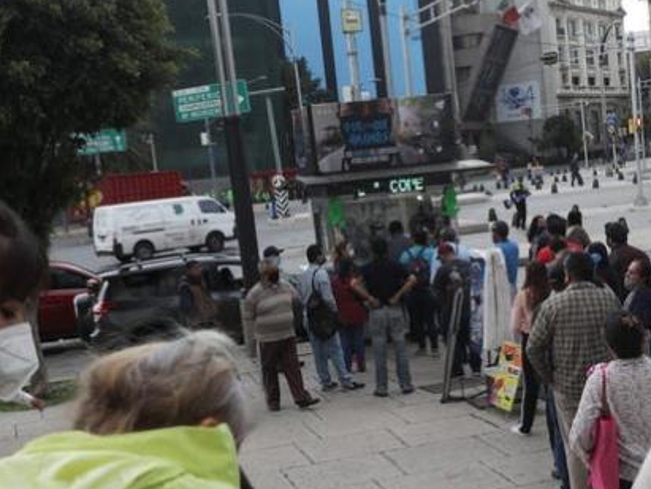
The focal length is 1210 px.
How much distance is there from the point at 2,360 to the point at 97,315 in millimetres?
14775

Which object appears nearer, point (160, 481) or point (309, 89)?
point (160, 481)

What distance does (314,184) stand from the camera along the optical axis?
18.5 m

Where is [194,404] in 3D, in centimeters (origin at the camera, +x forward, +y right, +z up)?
(178, -19, -23)

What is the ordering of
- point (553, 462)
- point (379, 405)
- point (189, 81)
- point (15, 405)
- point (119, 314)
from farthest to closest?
point (189, 81) > point (119, 314) > point (379, 405) > point (553, 462) > point (15, 405)

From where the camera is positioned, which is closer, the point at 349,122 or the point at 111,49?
the point at 111,49

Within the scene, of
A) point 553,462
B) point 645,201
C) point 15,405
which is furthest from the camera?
point 645,201

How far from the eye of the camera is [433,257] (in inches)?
587

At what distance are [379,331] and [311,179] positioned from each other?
6.64 meters

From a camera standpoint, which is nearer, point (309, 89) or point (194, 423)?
point (194, 423)

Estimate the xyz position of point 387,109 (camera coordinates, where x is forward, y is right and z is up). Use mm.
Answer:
(18602, 953, 2024)

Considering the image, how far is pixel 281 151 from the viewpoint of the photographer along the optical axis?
77.2 metres

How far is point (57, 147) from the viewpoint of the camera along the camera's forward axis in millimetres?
14223

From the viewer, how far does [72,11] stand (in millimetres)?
13372

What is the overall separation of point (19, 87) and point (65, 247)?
1438 inches

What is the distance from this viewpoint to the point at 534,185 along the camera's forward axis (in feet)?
210

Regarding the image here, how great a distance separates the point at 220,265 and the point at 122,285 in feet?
8.89

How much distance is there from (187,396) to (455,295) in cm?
1055

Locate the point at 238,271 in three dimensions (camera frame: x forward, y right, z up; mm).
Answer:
(25415, -1785, -580)

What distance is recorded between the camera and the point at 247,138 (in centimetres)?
7384

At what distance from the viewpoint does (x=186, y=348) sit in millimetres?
1821

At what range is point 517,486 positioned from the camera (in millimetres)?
8204

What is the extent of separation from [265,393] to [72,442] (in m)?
10.3
